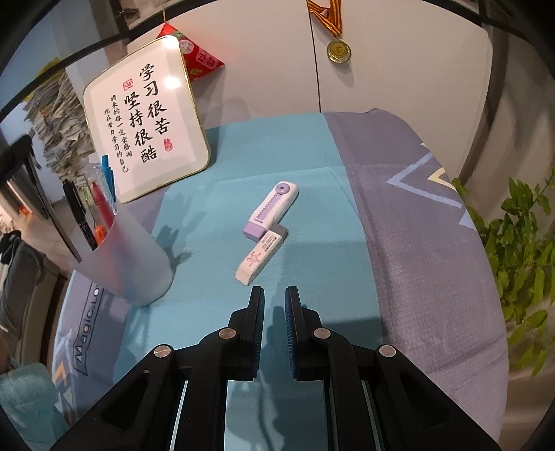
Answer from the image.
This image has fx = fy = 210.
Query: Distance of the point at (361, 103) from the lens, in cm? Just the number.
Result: 46.0
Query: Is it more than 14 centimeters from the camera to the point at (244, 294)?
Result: Yes
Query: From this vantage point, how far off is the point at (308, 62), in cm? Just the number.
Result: 39.2
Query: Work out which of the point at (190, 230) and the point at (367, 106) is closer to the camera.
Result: point at (190, 230)
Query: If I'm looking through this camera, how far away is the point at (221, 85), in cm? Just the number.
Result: 46.3
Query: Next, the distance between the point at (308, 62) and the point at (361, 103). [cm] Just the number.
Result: 17.9
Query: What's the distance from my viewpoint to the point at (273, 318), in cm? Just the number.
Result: 16.6
